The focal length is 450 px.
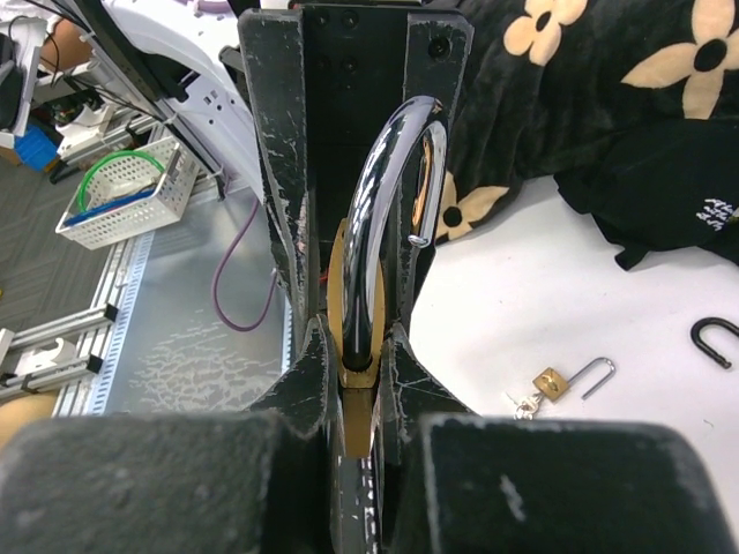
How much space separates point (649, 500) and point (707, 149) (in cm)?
58.7

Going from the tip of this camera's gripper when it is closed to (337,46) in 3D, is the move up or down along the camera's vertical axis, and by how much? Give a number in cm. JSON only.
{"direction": "up", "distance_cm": 9.4}

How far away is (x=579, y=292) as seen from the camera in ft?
1.809

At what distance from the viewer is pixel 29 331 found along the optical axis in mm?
910

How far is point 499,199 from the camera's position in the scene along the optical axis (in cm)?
63.4

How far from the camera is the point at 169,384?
71.4 cm

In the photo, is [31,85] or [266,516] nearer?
[266,516]

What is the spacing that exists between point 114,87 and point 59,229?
1.243ft

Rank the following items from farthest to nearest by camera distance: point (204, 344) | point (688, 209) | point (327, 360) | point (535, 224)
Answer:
point (204, 344) → point (535, 224) → point (688, 209) → point (327, 360)

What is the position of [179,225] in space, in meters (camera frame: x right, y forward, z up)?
(-0.398, 0.942, 0.111)

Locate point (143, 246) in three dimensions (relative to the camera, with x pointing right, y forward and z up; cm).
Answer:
(-47.9, 95.3, 6.8)

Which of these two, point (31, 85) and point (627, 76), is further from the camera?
point (31, 85)

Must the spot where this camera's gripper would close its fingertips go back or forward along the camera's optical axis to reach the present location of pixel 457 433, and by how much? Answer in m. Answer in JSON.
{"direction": "back", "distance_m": 0.116}

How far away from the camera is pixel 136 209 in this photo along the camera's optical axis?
0.905 metres

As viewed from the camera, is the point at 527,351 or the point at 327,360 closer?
the point at 327,360

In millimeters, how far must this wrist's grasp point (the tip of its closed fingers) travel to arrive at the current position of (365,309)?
35

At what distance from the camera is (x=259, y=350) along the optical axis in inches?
26.96

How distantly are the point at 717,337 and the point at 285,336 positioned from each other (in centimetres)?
53.6

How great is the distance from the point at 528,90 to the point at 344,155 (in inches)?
18.71

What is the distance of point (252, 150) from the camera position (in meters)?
0.536

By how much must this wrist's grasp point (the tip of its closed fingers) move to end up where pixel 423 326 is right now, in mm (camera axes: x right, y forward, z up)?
(74, 459, -47)

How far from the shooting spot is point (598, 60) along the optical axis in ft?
1.738

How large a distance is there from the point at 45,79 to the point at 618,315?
38.03 inches

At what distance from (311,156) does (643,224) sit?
0.482 meters

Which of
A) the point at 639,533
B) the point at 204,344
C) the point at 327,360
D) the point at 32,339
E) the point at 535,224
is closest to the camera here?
the point at 639,533

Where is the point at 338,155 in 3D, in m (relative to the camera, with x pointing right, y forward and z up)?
(-0.011, 0.164, 0.045)

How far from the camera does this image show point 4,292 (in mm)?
2715
